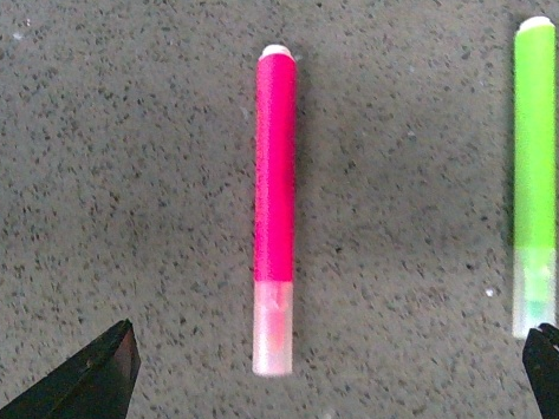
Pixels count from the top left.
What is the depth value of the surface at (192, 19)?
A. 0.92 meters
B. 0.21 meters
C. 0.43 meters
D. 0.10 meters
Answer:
B
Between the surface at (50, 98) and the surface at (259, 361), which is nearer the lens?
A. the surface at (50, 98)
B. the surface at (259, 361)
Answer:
B
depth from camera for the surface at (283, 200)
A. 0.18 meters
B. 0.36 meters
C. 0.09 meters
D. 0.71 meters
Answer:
A
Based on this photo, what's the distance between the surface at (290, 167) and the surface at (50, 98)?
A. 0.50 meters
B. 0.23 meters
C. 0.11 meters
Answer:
C
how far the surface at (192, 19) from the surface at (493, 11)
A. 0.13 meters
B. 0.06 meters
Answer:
A
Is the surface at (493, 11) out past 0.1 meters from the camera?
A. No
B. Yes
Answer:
B
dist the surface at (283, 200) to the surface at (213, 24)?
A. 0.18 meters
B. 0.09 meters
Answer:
B
